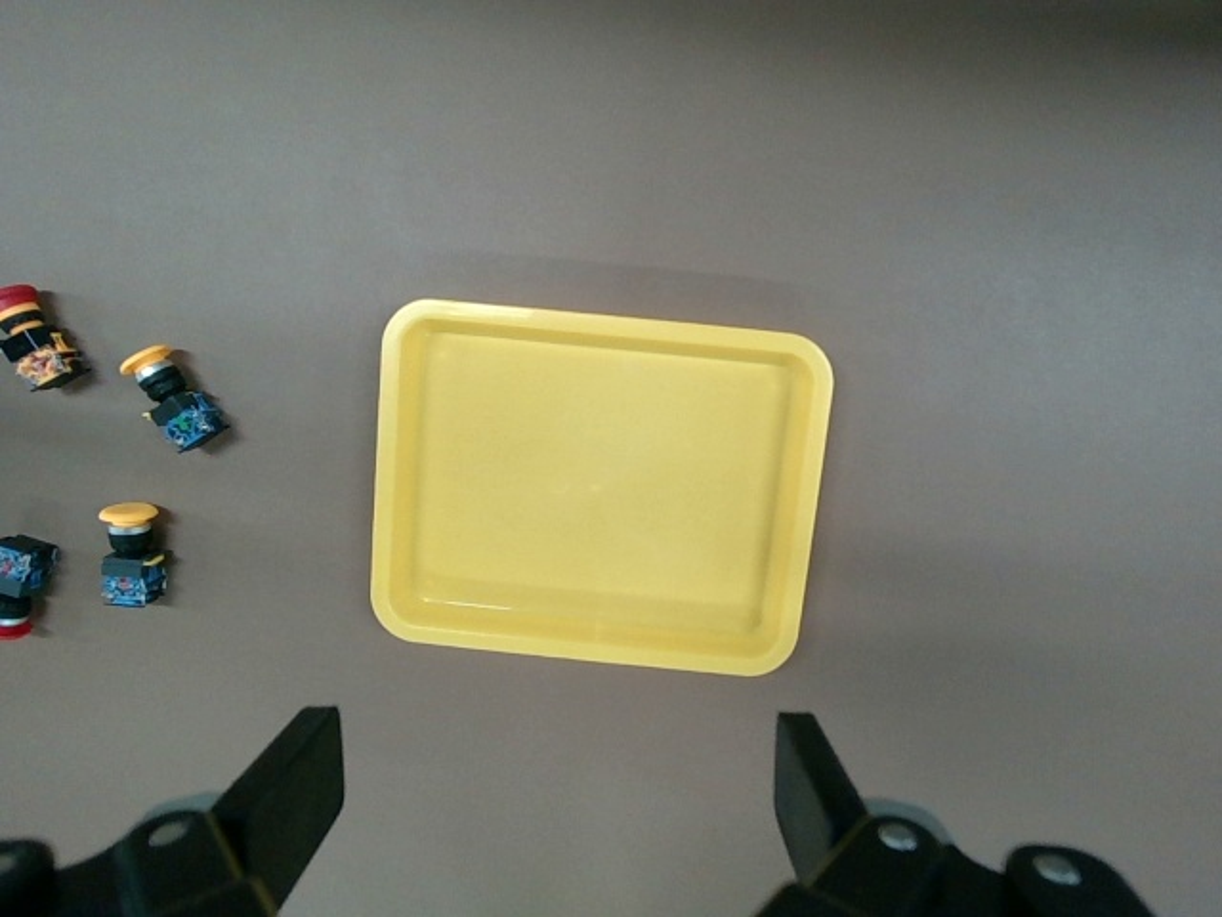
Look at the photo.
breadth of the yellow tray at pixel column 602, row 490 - 33.7 cm
